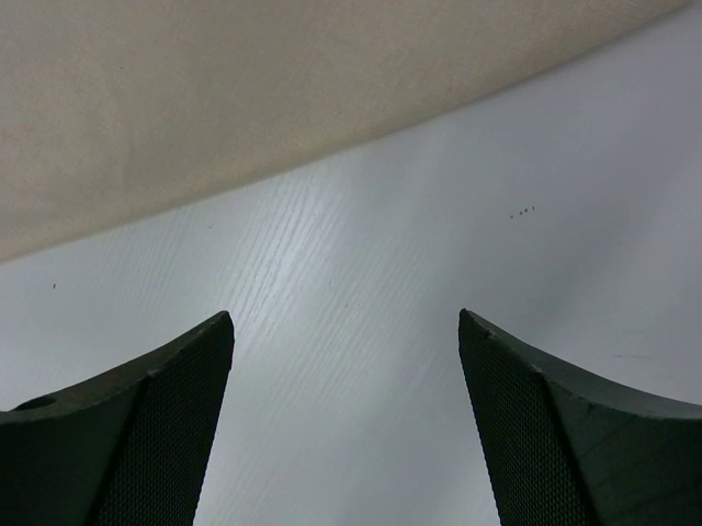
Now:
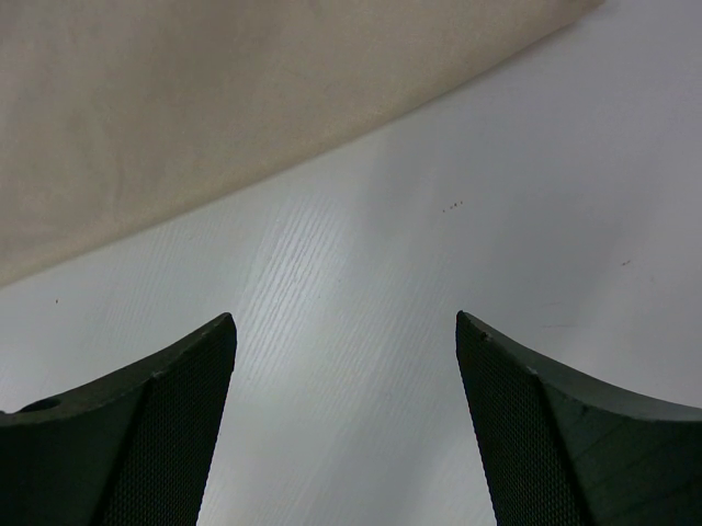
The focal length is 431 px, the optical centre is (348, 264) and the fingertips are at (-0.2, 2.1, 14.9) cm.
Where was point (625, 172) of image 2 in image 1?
out of view
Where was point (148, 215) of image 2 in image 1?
[163, 197]
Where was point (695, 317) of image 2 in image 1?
out of view
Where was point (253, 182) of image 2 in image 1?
[288, 167]
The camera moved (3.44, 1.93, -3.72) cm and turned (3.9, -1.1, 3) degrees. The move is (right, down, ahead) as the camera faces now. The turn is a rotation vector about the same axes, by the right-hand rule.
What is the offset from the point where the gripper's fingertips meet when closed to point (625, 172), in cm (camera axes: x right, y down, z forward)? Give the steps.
Same point in image 1: out of view, so can't triangulate
Depth by eye ≈ 25.1 cm
Right of the camera ≈ 16.4 cm
Down from the camera ≈ -5.4 cm
Offset = (right, down, depth) - fingertips = (16.4, -5.4, 25.1) - (-0.2, 2.1, 14.9) = (16.6, -7.5, 10.2) cm
Between the fingers? no
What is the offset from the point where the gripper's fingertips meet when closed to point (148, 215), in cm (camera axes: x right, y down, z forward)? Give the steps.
Same point in image 1: (163, 197)
Lens distortion: small
Without the rotation = (163, 197) rotated by (-3.9, 1.1, -3) degrees = (172, 237)
Disparity in x = 172 - 148 = 24 px
Pixels from centre = 172 - 348 = -176 px
Depth = (focal length · move right - pixels from centre · move ahead) / disparity = (431 · 3.44 - (-176) · (-3.72)) / 24 = (1482.64 - 654.72) / 24 = 827.92 / 24 = 34.5 cm
Right of the camera = (x - centre x) · depth / focal length = (148 - 348) · 34.5 / 431 = -16.0 cm
Down from the camera = (y - centre y) · depth / focal length = (215 - 264) · 34.5 / 431 = -3.9 cm
Offset = (right, down, depth) - fingertips = (-16.0, -3.9, 34.5) - (-0.2, 2.1, 14.9) = (-15.8, -6.0, 19.6) cm
Between the fingers? no
